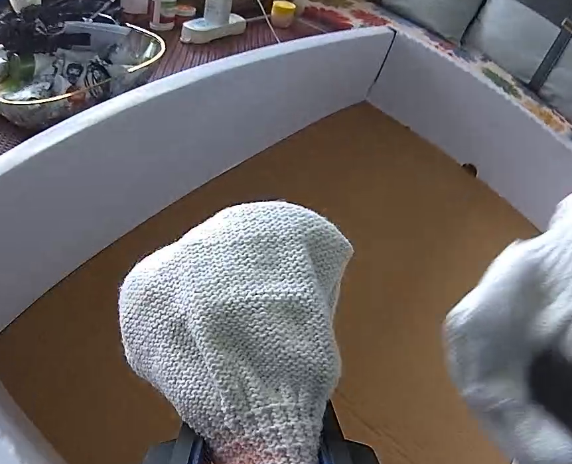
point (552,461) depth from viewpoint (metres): 0.090
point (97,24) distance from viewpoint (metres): 0.409
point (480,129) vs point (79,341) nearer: point (79,341)
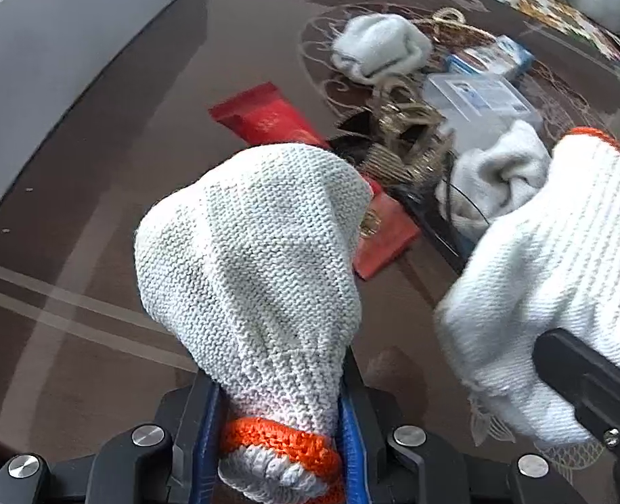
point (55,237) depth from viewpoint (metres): 0.184
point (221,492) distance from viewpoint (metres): 0.141
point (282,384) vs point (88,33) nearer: point (282,384)
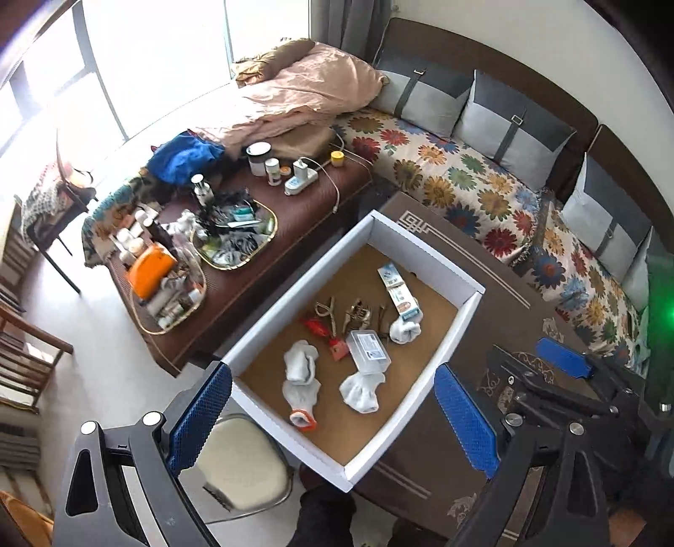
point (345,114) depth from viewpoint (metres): 1.107
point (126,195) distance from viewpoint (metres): 0.759
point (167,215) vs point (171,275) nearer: point (171,275)
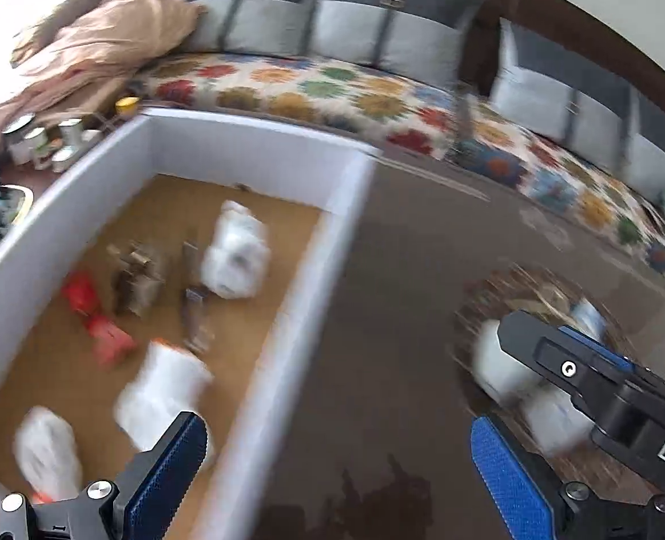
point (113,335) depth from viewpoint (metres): 0.275
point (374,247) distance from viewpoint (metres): 0.426
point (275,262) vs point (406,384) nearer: point (406,384)
